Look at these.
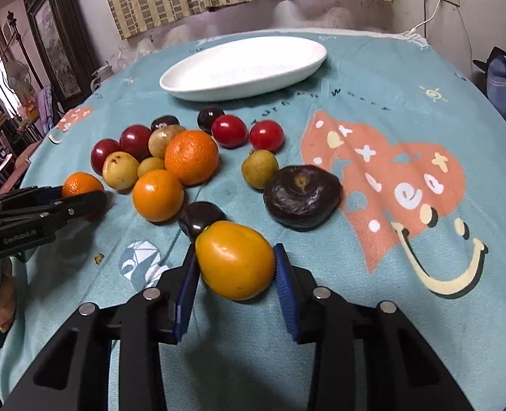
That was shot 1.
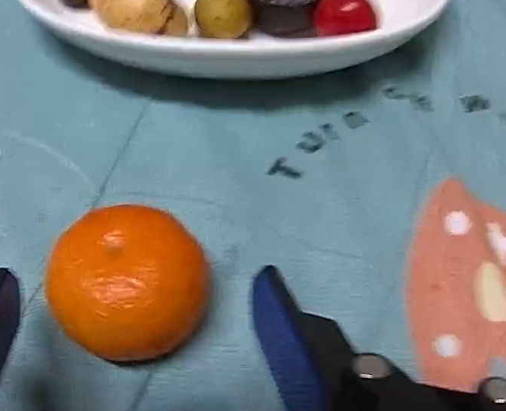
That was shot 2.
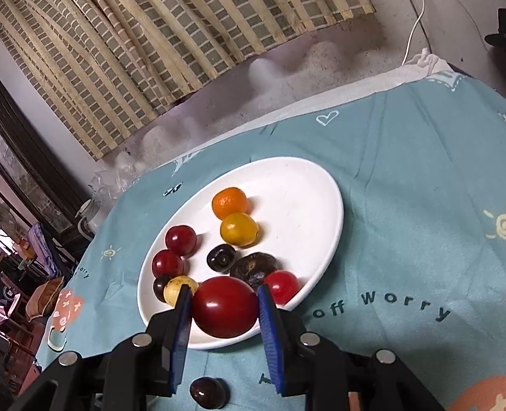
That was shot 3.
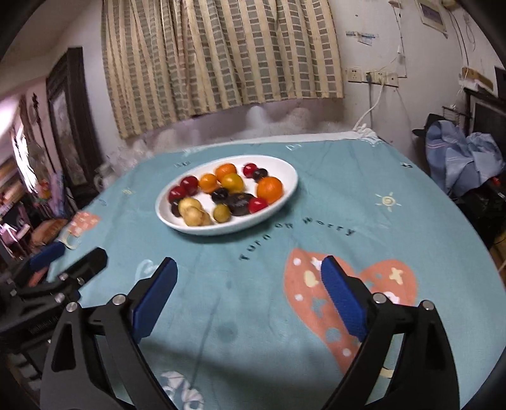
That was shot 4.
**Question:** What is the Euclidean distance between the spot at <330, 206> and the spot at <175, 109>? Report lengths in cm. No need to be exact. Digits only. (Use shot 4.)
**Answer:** 103

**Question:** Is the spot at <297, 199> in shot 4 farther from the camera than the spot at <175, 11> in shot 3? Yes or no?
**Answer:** no

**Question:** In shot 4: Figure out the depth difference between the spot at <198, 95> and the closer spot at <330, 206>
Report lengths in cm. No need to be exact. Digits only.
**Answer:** 59

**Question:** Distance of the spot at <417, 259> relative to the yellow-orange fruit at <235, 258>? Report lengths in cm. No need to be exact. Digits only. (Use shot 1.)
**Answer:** 10

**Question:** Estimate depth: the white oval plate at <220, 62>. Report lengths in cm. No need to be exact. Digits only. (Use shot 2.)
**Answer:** 17

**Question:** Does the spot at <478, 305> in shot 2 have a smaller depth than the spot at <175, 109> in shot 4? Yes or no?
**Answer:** yes

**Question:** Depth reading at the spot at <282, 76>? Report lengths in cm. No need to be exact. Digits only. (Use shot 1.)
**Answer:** 22

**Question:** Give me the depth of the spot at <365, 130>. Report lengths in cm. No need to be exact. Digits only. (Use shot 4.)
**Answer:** 51

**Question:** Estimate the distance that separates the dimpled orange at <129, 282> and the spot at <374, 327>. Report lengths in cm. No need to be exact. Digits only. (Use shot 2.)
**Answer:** 8

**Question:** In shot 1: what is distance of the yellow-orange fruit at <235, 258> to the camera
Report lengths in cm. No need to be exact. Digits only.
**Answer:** 10

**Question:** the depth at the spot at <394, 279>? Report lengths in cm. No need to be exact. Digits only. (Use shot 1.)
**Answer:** 10

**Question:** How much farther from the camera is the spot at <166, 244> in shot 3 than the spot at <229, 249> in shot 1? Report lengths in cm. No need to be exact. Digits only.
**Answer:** 21

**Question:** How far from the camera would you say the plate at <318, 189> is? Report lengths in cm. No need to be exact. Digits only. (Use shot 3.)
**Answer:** 27

